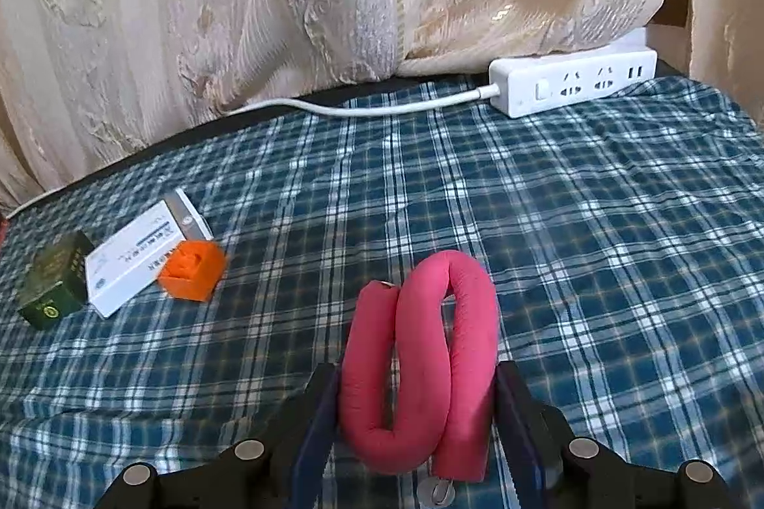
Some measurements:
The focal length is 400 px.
Q1. The pink foam roller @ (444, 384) doesn't move, so does the white box @ (129, 260) have to travel farther from the camera or closer to the camera to get to it?
A1. closer

Q2. For the pink foam roller, the stationary target, which direction must the white box @ (129, 260) be moved horizontally in the image?
A2. right

Q3. one word, left or right: which side of the white power strip is the white box @ (129, 260) on in the picture?
A3. left

Q4. right or left: where does the plaid cloth @ (690, 302) have to go to get to the white power strip?
A4. left

Q5. Quick check: is the pink foam roller too wide for fingers that open to 1 in? Write 1 for yes and 0 for no.
A5. 1

Q6. Would carrying the plaid cloth @ (690, 302) to the pink foam roller move it farther from the camera or closer to the camera?
A6. closer

Q7. Where is the white power strip vertically in the frame compared to the plaid cloth @ (690, 302), up or down?
A7. up

